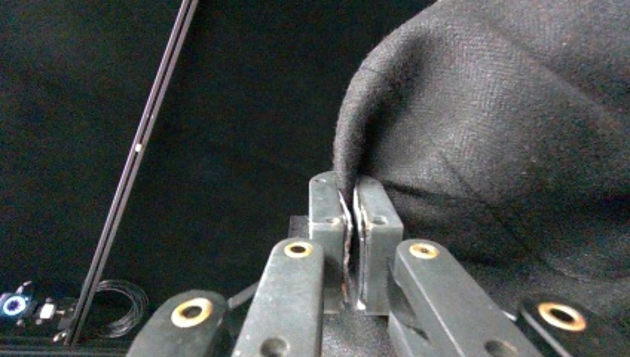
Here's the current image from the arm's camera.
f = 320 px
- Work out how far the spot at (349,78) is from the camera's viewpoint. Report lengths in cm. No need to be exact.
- 112 cm
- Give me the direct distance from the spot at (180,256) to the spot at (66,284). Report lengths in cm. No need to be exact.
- 39 cm
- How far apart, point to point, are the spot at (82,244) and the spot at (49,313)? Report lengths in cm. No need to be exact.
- 25 cm
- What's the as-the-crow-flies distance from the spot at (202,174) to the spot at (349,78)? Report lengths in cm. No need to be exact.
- 61 cm
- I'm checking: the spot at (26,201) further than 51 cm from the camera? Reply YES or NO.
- YES
